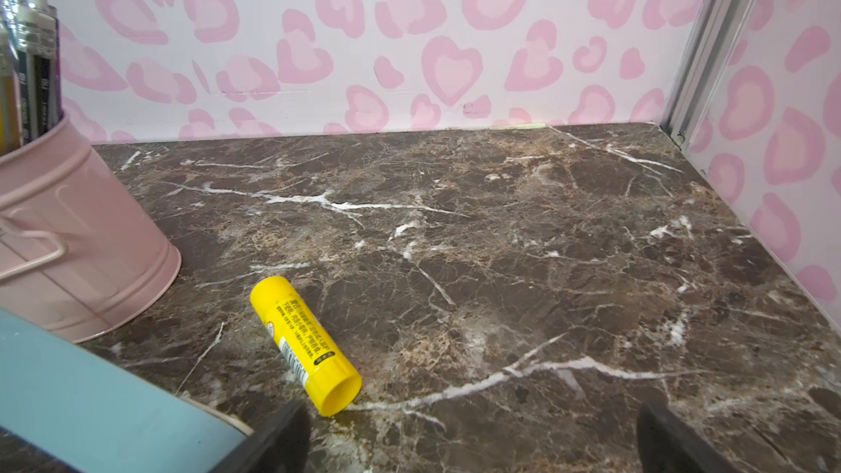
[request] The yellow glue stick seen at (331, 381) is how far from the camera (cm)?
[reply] 17.9 centimetres
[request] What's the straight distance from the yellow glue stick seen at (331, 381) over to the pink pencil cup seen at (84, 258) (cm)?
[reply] 17.3 centimetres
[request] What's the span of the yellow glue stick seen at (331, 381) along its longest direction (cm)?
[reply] 9.9 centimetres
